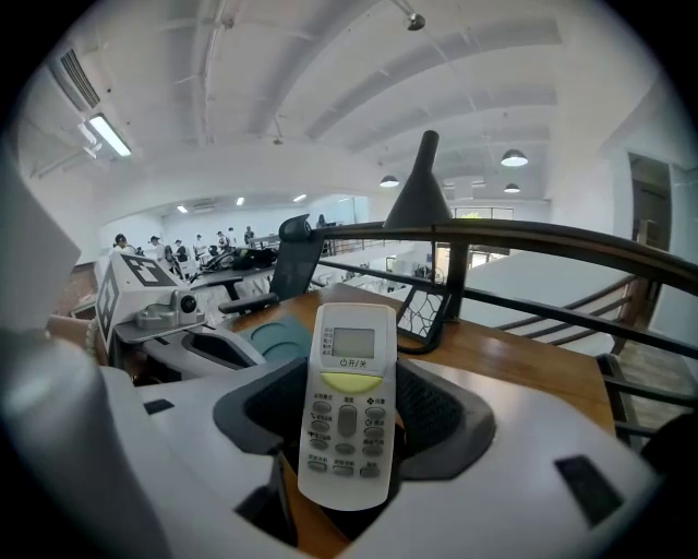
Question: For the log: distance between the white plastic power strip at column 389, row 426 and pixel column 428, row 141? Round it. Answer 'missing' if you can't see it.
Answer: missing

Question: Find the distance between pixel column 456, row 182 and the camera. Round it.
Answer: approximately 4.32m

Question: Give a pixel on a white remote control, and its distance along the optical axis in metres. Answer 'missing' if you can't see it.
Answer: column 347, row 405, 0.07m

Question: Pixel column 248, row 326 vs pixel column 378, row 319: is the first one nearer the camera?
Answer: no

